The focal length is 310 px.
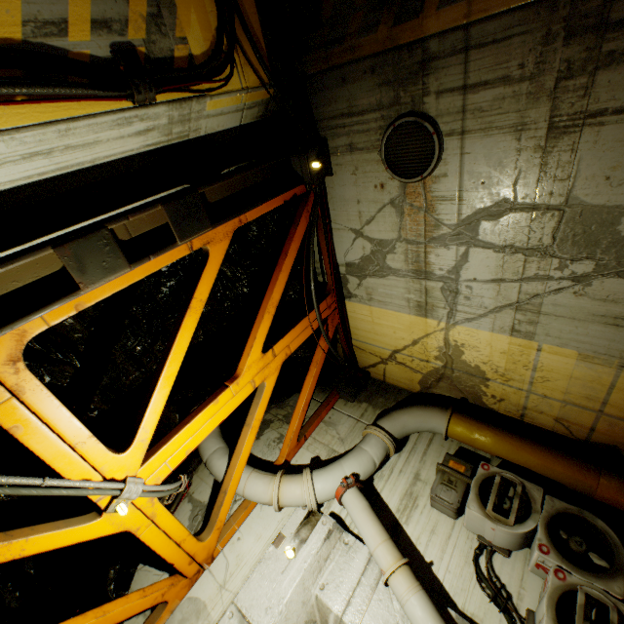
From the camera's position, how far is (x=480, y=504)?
436cm

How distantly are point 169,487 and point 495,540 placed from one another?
14.8 feet

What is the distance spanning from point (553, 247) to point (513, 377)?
7.63ft

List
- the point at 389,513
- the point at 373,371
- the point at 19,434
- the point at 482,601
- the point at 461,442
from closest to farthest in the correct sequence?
the point at 19,434 → the point at 482,601 → the point at 389,513 → the point at 461,442 → the point at 373,371

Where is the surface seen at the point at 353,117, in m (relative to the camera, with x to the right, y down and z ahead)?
(0.58, -2.70, 4.34)

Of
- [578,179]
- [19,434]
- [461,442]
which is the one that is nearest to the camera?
[19,434]

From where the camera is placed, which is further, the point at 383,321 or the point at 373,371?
the point at 373,371

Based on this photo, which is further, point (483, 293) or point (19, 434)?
point (483, 293)

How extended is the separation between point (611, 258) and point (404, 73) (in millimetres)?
3182

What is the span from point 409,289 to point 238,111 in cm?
366

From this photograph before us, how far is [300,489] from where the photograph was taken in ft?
16.3

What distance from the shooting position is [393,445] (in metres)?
5.41

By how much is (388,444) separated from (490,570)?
79.0 inches

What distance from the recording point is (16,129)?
2338 mm

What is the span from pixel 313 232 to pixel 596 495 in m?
5.54

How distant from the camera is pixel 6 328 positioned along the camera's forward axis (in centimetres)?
251

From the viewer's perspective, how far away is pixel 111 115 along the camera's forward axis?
9.08 feet

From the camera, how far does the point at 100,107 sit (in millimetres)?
2707

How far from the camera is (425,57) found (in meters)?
3.49

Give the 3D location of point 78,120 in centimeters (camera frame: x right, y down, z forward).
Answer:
(-194, -159, 259)

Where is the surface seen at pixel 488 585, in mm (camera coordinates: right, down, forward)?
(2317, 3582, 4086)

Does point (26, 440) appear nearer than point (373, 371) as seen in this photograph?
Yes

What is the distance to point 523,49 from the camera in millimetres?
3010
